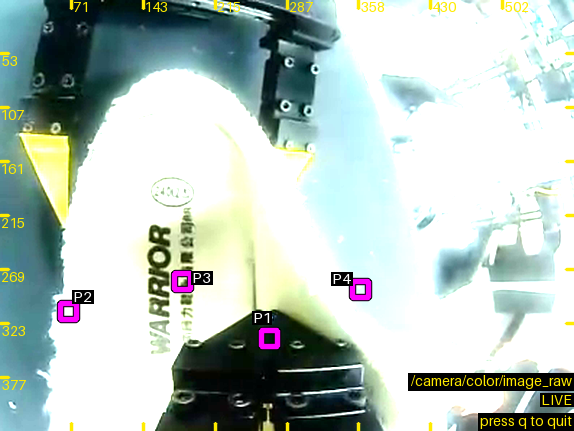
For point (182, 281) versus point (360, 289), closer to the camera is point (182, 281).
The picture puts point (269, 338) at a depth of four inches.
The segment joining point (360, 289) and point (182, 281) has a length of five inches.
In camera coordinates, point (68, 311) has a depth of three inches.
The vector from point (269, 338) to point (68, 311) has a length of three inches.
